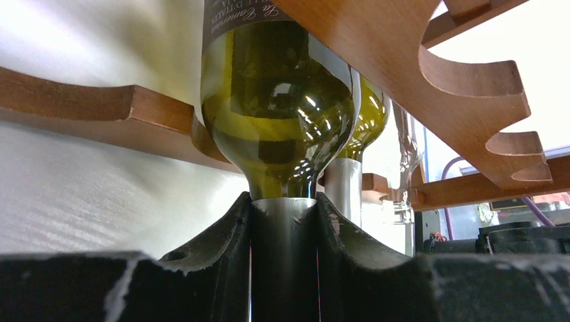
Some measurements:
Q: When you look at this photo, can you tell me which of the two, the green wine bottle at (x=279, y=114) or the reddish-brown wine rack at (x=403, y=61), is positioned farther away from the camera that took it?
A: the green wine bottle
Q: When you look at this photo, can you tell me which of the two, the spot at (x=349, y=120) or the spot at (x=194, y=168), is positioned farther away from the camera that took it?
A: the spot at (x=194, y=168)
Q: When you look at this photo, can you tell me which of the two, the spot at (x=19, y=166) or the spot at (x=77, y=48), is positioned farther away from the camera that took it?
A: the spot at (x=77, y=48)
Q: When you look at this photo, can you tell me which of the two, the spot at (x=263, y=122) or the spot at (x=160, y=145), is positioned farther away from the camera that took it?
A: the spot at (x=160, y=145)
